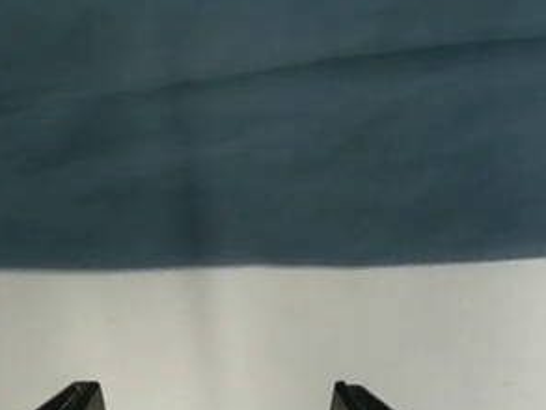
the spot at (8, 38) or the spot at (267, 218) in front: The spot at (8, 38)
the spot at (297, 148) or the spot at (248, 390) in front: The spot at (297, 148)
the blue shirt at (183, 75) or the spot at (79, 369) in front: The blue shirt at (183, 75)
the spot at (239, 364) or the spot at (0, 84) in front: The spot at (0, 84)
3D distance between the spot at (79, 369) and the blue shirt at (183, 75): 5.1 in
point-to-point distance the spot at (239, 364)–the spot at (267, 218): 2.8 in
